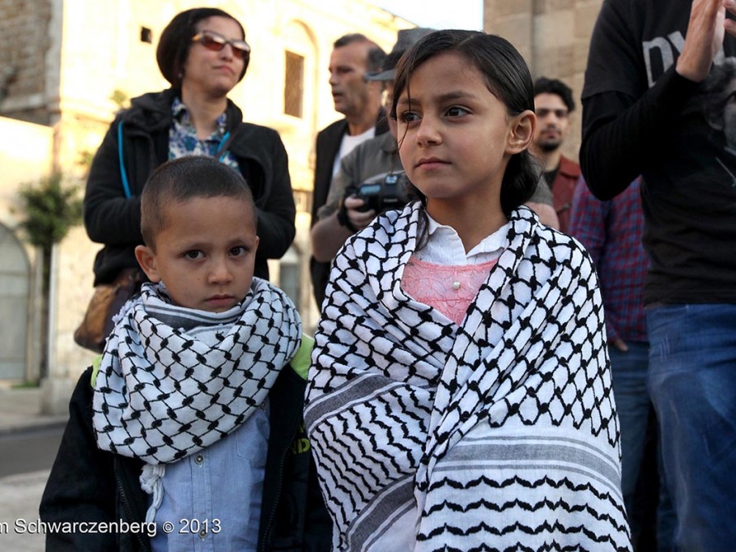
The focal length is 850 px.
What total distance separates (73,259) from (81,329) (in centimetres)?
1258

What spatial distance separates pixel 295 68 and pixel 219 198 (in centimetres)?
1925

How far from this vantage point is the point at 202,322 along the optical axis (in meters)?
2.02

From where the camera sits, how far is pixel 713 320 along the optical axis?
2.28 m

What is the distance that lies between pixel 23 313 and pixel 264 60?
8261 millimetres

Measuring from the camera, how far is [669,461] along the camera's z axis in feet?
7.81

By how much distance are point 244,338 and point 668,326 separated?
3.93 feet

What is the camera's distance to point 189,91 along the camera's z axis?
2996 millimetres

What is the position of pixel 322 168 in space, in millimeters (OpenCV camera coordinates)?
(-211, -498, 3955)

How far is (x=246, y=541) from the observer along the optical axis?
196cm

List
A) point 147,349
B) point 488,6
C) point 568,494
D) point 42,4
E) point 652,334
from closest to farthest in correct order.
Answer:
point 568,494 → point 147,349 → point 652,334 → point 488,6 → point 42,4

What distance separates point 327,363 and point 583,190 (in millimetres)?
2348

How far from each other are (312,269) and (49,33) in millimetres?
13301

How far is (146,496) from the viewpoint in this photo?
6.47 ft

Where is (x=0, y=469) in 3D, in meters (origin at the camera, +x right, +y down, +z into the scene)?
(-3.33, 1.75, 7.66)

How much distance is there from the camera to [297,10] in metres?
20.2

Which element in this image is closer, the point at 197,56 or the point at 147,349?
the point at 147,349

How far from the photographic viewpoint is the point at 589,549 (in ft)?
5.18

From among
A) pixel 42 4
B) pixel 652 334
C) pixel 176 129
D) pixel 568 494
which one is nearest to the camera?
pixel 568 494

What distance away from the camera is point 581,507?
1.59 meters

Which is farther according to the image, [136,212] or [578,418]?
[136,212]

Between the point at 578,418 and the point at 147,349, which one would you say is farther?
the point at 147,349

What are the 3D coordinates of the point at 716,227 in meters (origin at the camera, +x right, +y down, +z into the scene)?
(0.94, -0.13, 2.31)
